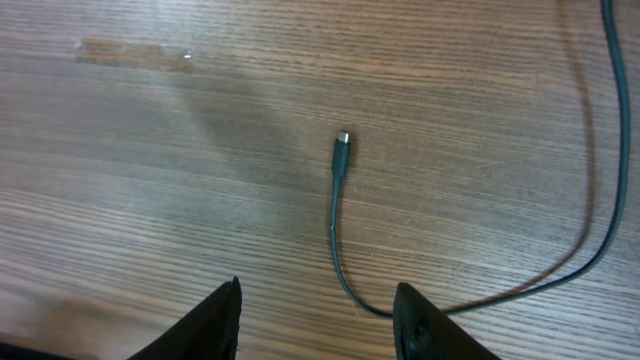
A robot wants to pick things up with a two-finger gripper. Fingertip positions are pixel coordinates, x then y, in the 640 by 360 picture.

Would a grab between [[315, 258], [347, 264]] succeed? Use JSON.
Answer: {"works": false, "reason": "slips"}

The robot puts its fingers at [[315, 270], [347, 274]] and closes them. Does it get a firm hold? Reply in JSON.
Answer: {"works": false, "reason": "slips"}

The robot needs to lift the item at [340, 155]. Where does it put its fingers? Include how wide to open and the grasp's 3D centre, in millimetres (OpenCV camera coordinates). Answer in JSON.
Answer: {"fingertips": [[317, 207], [352, 210]], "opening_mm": 26, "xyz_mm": [13, 22, 239]}

